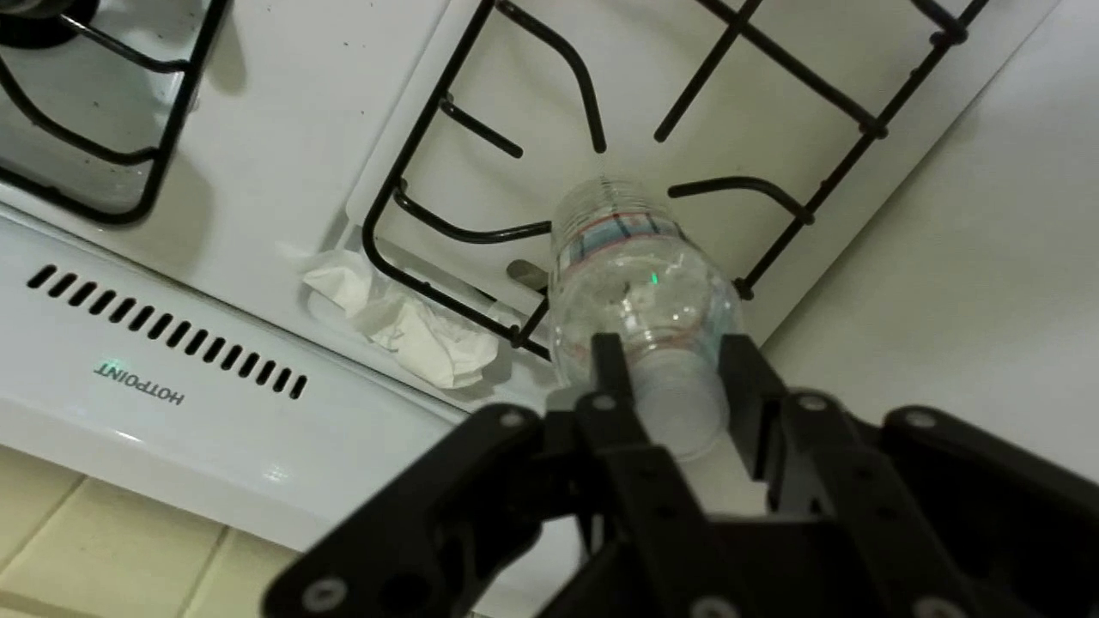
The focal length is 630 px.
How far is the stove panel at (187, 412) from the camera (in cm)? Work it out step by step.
Real size ≈ 12.0 cm
Endpoints: (151, 496), (232, 312)
Size in pixels = √((232 − 151)² + (496 − 312)²) = 201 px
Depth = focal length × real size / size in pixels = 630 × 12.0 / 201 = 37.6 cm
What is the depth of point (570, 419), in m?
0.13
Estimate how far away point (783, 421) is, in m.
0.12
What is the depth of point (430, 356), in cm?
43.6
